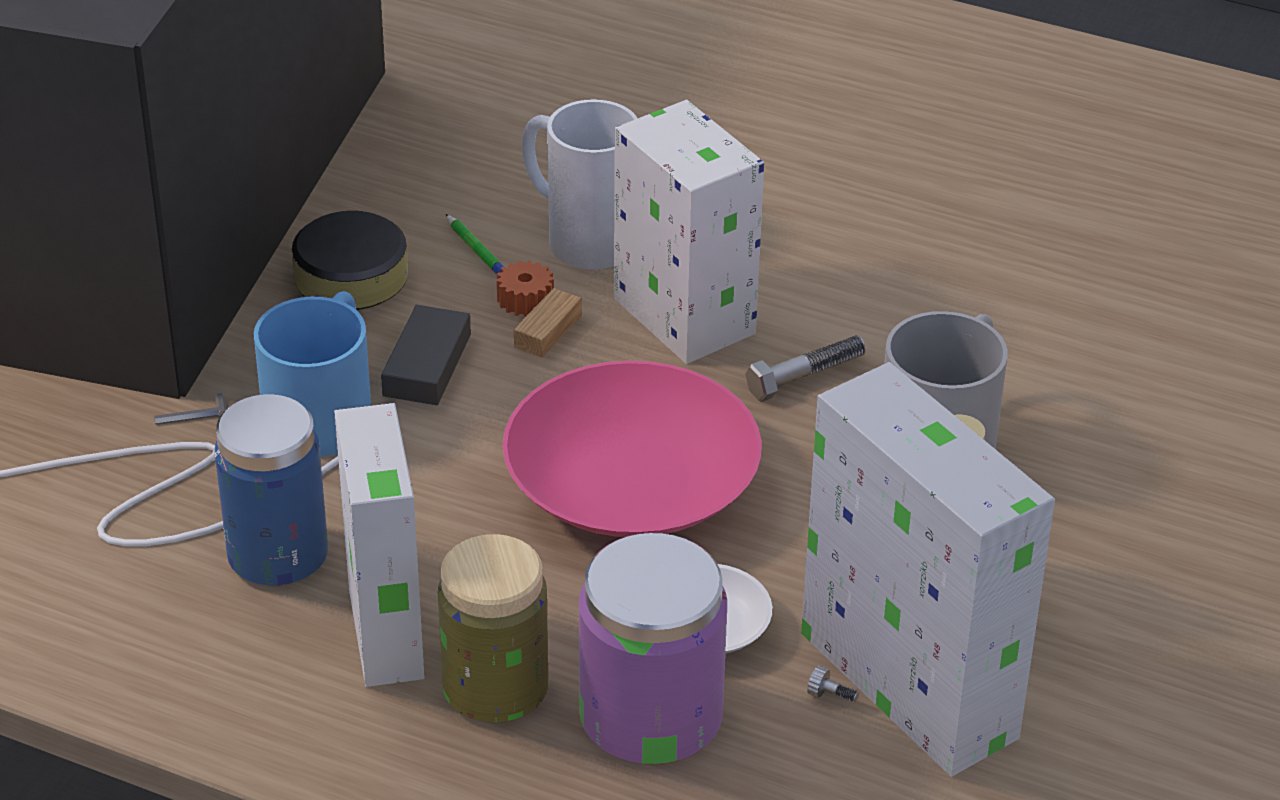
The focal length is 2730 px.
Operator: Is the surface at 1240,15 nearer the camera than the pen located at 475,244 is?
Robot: Nope
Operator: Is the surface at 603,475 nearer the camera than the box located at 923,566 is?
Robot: Nope
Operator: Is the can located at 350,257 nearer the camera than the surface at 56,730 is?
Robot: Nope
